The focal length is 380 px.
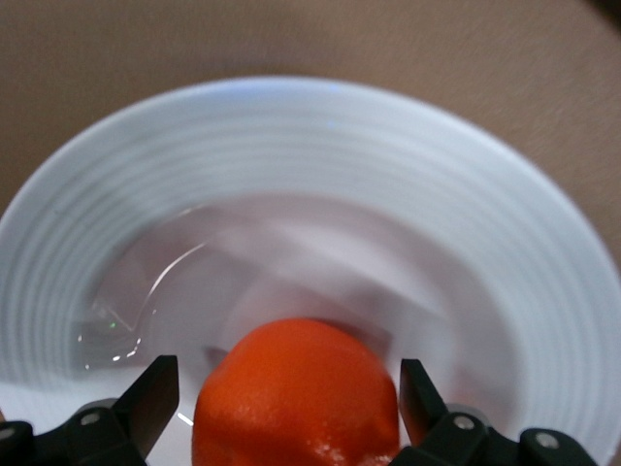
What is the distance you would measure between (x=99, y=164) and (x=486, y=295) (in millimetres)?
132

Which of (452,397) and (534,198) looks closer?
(534,198)

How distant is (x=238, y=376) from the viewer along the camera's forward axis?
4.90 inches

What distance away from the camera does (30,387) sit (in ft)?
0.468

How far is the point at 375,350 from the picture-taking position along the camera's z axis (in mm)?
149

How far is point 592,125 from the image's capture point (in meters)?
0.113

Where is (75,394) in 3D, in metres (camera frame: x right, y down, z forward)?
(-0.097, 0.064, 0.152)

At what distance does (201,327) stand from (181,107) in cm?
8.8

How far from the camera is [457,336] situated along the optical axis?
141 millimetres

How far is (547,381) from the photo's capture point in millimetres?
127

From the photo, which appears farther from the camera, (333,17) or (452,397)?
(452,397)

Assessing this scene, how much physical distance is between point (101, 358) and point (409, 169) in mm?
143

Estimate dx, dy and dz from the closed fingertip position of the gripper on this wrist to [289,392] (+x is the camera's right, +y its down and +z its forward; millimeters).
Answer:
(3, -14, -47)

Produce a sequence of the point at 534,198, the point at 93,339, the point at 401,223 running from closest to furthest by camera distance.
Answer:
the point at 534,198 < the point at 401,223 < the point at 93,339

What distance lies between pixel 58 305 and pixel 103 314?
0.016 meters

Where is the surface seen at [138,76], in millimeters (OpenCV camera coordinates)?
(-56, -51, 118)

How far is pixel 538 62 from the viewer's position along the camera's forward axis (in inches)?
4.26

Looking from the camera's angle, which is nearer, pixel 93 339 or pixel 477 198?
pixel 477 198

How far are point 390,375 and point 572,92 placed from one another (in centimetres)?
11.7

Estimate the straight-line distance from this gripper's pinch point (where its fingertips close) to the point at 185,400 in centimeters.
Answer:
4.7

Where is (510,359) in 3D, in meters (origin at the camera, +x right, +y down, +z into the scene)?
(0.070, 0.044, 0.133)

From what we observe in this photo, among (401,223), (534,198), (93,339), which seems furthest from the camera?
(93,339)

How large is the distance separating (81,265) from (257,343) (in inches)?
2.79

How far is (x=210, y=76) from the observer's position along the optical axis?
4.59 inches

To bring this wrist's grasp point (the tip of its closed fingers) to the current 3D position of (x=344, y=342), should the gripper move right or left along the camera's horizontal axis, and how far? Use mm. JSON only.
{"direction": "right", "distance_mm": 22}

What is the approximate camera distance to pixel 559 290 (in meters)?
0.112
